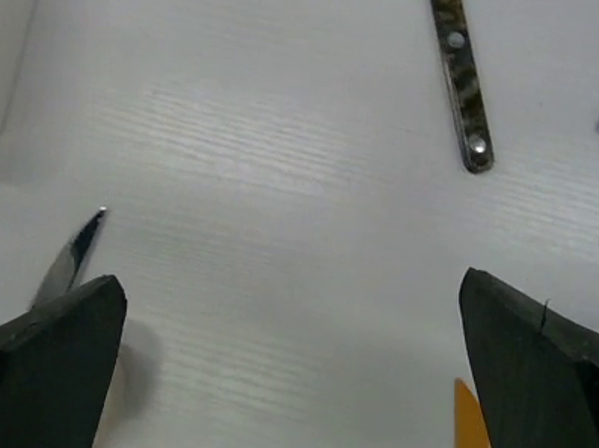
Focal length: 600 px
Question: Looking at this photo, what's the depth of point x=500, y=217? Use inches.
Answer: 10.1

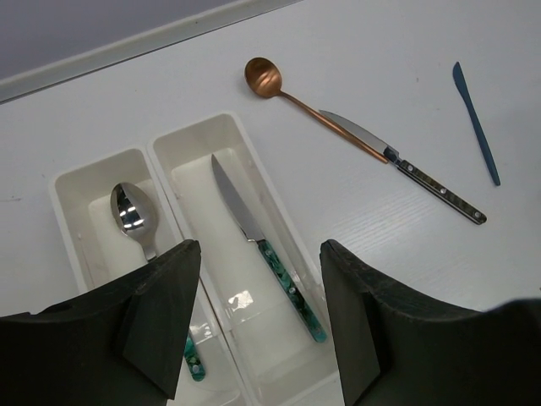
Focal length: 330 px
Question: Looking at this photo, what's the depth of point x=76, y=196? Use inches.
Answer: 13.3

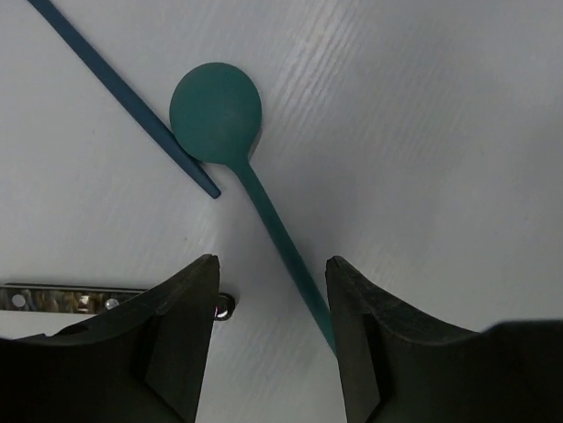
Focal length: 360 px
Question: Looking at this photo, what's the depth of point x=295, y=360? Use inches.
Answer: 7.0

